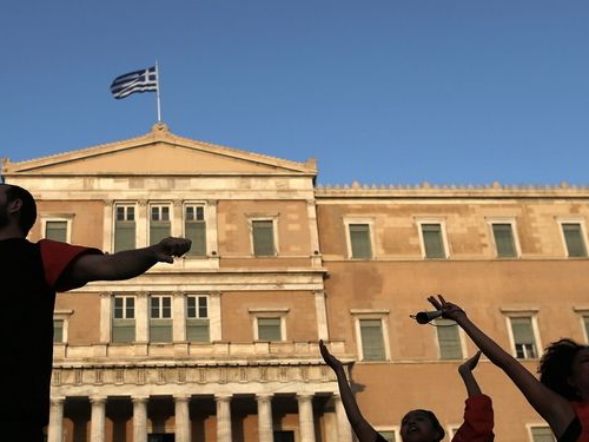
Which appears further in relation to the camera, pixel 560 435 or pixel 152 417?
pixel 152 417

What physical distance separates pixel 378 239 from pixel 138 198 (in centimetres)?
964

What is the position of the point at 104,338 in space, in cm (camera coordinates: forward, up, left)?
(2909, -416, 671)

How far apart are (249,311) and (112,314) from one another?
4.94 m

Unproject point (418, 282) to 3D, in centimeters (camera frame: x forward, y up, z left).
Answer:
(3319, -240, -480)

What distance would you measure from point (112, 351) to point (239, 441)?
5.47m

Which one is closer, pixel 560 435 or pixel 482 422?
pixel 560 435

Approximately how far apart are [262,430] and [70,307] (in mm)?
8451

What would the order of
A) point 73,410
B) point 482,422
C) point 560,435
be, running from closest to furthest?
point 560,435 < point 482,422 < point 73,410

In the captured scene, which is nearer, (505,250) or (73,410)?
(73,410)

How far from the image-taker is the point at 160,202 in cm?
3257

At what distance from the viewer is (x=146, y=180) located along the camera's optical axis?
108ft

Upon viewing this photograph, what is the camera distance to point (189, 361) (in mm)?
27825

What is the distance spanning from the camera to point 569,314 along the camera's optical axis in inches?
1315

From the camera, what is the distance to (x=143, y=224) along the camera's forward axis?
105 feet

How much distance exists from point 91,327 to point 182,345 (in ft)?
12.2

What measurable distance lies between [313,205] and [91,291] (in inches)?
371

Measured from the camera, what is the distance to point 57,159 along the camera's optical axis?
3253 cm

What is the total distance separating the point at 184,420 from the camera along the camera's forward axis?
27.0 metres

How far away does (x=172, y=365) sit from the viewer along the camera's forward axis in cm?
2769

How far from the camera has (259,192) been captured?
33.4 meters

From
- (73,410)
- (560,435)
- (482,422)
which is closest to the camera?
(560,435)

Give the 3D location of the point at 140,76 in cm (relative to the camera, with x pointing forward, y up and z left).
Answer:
(3533, 614, 652)
